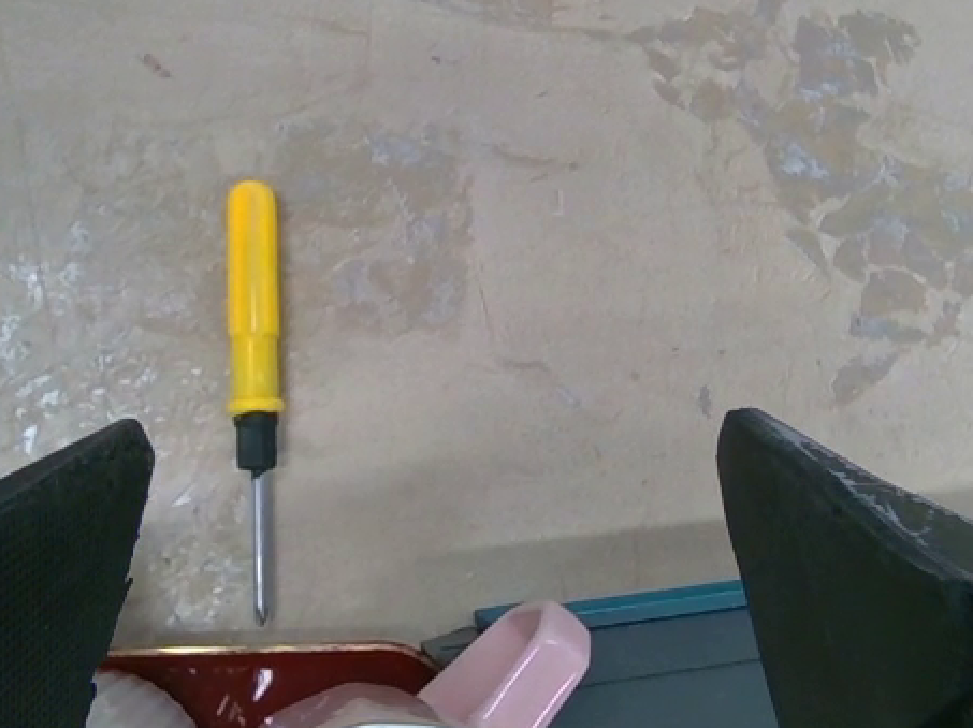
Input: The yellow-handled screwdriver @ (256, 404) is where the pink cup handle @ (497, 694) has to end up. Which way does it move, left or right?
Output: left
Input: Does pushing the gripper 4.9 cm ahead make its fingertips undershoot the yellow-handled screwdriver @ (256, 404)? True or false?
Output: true
Input: Does the pink cup handle @ (497, 694) need to move down or up in the image so that it reaches the yellow-handled screwdriver @ (256, 404)?
Output: up
